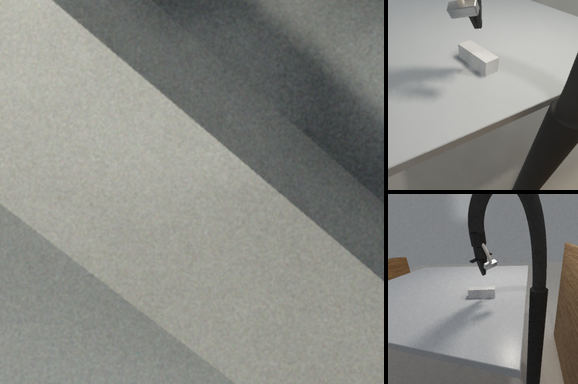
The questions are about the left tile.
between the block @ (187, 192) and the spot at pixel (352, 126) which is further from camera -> The spot at pixel (352, 126).
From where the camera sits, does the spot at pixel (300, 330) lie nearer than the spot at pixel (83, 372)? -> Yes.
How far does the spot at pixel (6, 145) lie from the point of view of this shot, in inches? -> 5.8 inches.
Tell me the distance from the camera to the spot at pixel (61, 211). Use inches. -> 6.1 inches.
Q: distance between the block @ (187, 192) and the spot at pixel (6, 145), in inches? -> 1.7 inches.
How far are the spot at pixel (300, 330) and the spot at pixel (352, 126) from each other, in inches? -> 2.3 inches.
